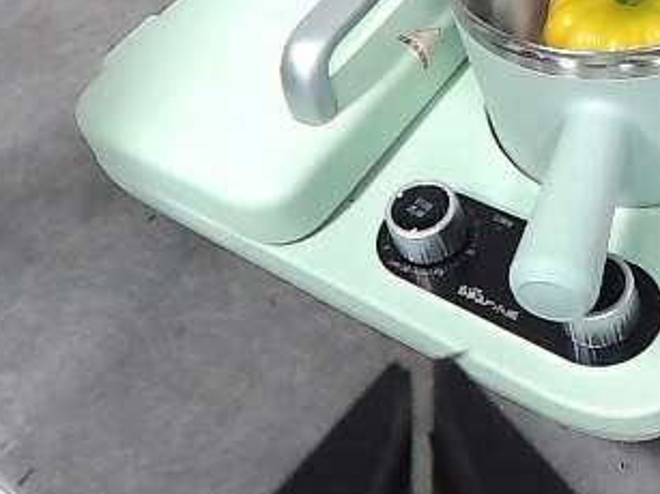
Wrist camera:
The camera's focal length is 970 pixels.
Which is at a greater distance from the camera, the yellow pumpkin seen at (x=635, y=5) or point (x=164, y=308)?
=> point (x=164, y=308)
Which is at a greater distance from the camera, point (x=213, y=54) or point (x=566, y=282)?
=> point (x=213, y=54)
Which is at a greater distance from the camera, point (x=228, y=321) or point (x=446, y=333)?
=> point (x=228, y=321)
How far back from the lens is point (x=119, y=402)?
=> 50.5 centimeters
